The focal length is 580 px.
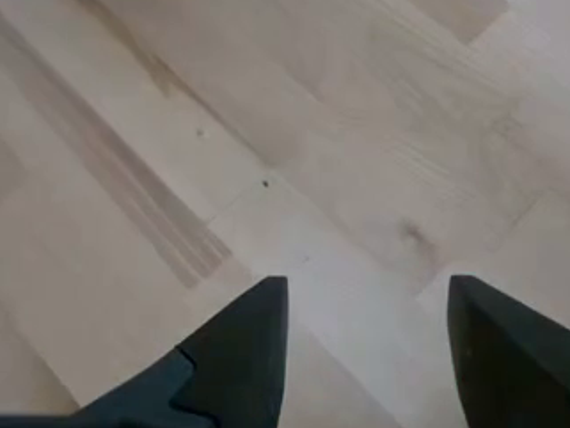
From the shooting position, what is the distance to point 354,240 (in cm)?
28.9

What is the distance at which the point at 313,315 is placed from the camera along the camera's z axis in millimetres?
273

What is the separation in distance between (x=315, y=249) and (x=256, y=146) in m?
0.066

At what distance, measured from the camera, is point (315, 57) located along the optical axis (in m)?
0.333

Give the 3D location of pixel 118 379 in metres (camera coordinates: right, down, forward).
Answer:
(-0.074, 0.073, 0.261)

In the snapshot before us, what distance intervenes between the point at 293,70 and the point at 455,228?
0.419 feet

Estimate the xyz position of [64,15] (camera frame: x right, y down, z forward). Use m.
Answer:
(-0.130, -0.118, 0.342)

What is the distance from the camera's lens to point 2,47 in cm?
33.3

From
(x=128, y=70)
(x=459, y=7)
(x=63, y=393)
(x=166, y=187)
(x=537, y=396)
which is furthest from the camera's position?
(x=459, y=7)

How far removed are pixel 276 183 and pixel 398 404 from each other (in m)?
0.123

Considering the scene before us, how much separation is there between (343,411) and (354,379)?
0.048 ft

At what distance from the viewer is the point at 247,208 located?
0.295 metres

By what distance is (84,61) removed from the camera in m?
0.330

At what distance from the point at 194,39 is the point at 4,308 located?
0.580ft

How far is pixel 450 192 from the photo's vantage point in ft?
0.985

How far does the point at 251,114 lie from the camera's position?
317 mm

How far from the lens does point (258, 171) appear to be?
303 mm

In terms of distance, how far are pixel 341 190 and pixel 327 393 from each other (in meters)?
0.102

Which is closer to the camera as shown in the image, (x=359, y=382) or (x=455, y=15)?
(x=359, y=382)

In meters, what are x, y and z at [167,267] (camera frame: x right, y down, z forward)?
(-0.056, 0.026, 0.282)

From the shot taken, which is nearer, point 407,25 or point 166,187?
point 166,187

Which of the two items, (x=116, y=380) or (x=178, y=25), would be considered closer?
(x=116, y=380)

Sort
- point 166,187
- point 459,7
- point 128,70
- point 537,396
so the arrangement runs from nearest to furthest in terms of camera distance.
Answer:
point 537,396 → point 166,187 → point 128,70 → point 459,7
